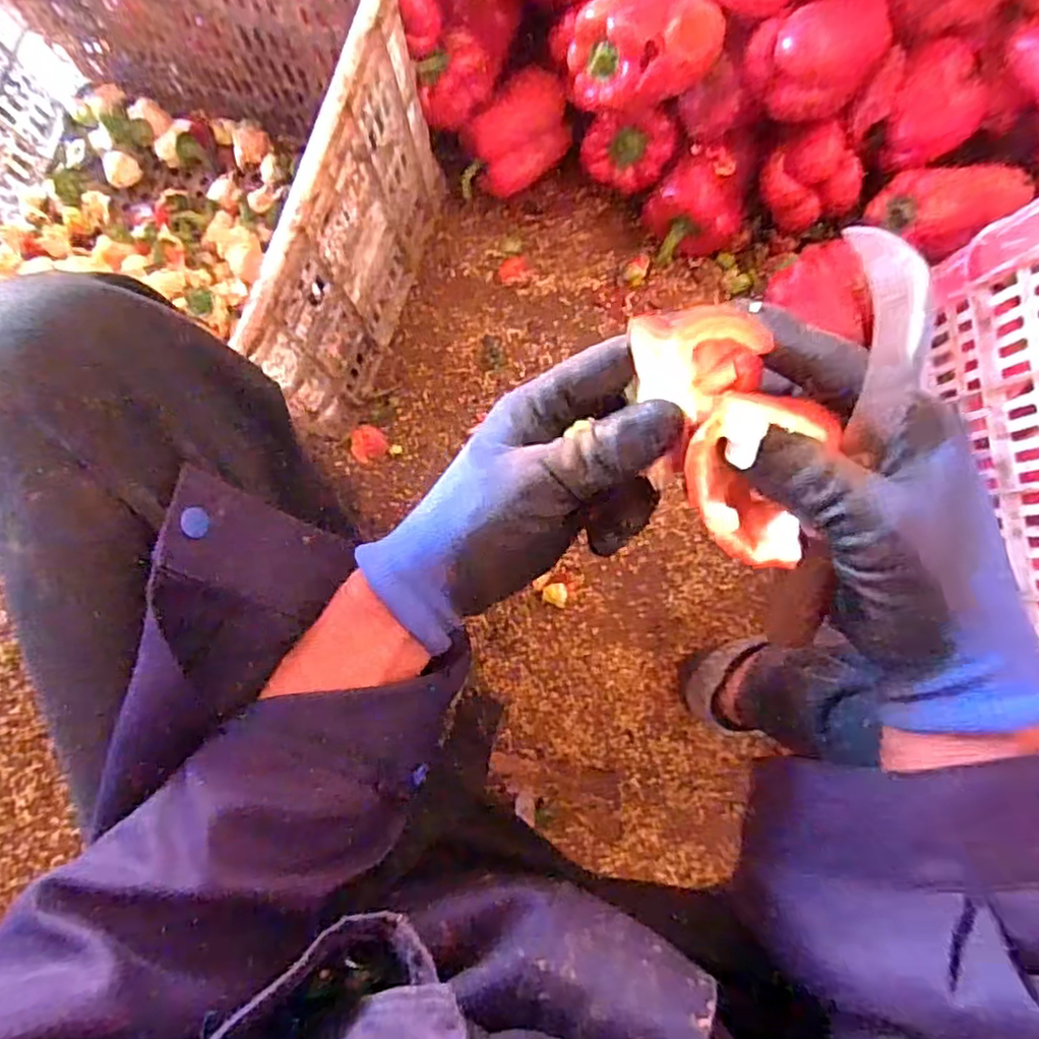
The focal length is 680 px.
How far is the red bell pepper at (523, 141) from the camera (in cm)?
74.3
